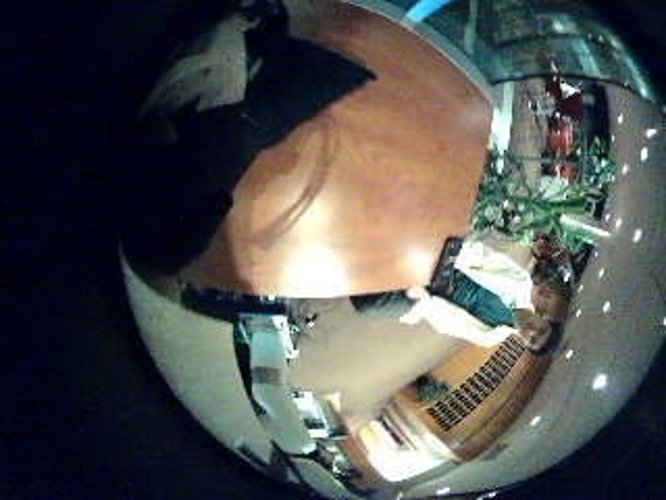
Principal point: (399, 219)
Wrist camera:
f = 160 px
Depth of the surface at 411,246 from the viewer in cm? Roughly is fine. Format: JSON
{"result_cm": 36}

what depth is the surface at 450,357 at
[cm] Roughly is fine. Format: JSON
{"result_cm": 330}

Check whether the distance from the camera to the surface at 396,244 is below 75 cm. Format: JSON
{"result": true}

Which of the two, the surface at 361,342 or the surface at 517,313, is further from the camera? Format: JSON
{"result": "surface at 361,342"}

How far is the surface at 498,240 from me, looking through this camera in cm? Roughly is fine. Format: JSON
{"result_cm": 236}

Tell me how far into the scene the surface at 383,113 sits, measured from the camera. [cm] Roughly is fine. Format: JSON
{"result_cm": 24}

How far is the surface at 396,244 located from the surface at 450,357 in cm? Roughly is fine. Format: JSON
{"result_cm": 498}

